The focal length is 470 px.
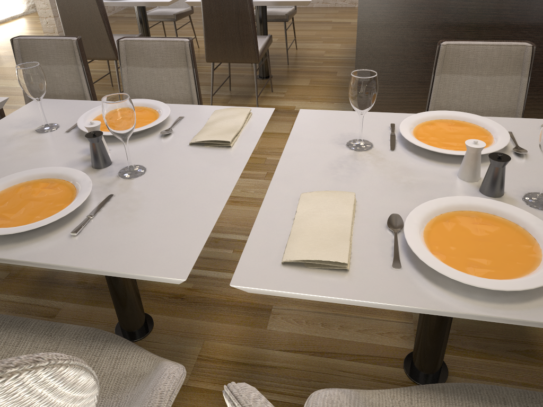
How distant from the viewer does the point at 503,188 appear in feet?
3.87

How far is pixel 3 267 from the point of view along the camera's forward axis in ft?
7.22

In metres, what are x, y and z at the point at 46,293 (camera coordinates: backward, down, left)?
(-2.04, 0.48, 0.98)

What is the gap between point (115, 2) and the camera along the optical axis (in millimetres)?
3854

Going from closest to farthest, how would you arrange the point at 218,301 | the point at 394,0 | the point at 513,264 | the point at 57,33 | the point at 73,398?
the point at 73,398, the point at 513,264, the point at 218,301, the point at 394,0, the point at 57,33

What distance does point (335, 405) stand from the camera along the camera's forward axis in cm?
83

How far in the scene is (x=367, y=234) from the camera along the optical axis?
1076 millimetres

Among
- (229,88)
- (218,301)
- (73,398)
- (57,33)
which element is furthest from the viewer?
(57,33)

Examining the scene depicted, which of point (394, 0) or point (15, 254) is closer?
point (15, 254)

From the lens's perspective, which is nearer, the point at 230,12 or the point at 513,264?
the point at 513,264

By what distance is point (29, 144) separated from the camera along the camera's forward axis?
5.13ft

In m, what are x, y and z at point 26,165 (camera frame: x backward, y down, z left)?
(-1.44, -0.06, 0.75)

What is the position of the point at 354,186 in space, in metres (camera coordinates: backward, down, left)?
(-1.26, 0.01, -0.22)

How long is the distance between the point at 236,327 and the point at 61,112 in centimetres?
107

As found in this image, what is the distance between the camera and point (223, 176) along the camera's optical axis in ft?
4.37

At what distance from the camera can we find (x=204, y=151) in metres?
1.47

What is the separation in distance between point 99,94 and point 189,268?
3.61 m

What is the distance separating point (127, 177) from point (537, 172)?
44.8 inches

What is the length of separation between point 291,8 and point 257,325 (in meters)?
3.82

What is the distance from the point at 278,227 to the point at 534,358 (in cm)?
118

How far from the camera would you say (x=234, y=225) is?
2.41 meters

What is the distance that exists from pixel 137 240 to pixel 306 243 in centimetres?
39

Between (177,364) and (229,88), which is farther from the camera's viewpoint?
(229,88)
